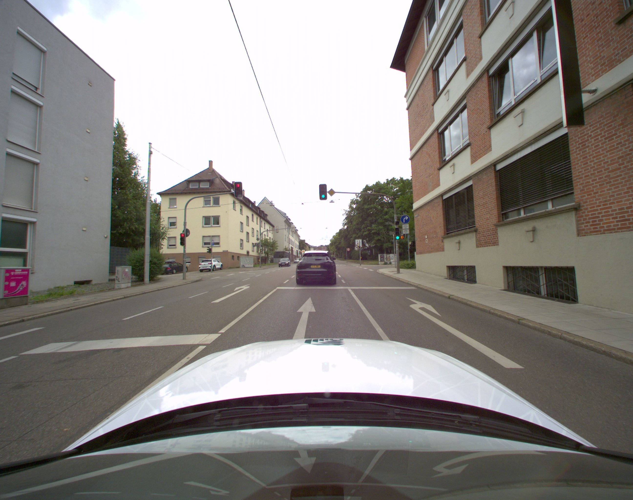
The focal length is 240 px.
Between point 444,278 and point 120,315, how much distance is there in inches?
506

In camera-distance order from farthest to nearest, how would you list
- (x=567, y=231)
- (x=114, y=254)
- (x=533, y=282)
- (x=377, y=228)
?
(x=377, y=228), (x=114, y=254), (x=533, y=282), (x=567, y=231)

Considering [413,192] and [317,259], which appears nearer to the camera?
[317,259]

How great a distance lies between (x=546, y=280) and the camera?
7026 mm

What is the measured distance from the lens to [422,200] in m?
15.1

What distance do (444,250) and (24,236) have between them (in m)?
19.9

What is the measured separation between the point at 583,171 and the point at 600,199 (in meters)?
0.79

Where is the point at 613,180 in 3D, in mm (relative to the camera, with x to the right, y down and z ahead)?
(6442, -1487, 5215)

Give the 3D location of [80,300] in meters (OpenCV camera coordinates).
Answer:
(-9.02, 1.94, 8.90)

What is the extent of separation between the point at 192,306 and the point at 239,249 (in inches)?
1274

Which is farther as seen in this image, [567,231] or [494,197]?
[494,197]

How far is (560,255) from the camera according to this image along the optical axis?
6419mm

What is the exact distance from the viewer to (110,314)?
6.85 metres

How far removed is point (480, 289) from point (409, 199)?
14.7 m

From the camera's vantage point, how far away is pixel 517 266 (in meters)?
8.11

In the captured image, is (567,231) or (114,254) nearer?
(567,231)

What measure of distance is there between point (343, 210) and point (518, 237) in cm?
4464

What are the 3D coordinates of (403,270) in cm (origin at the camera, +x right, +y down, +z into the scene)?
(595, 156, 1709)

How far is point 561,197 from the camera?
21.4 feet

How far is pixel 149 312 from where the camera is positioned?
22.4ft

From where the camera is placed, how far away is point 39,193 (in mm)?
10979

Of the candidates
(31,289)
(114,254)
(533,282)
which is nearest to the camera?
(533,282)

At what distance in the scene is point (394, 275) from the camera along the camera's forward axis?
48.4 ft
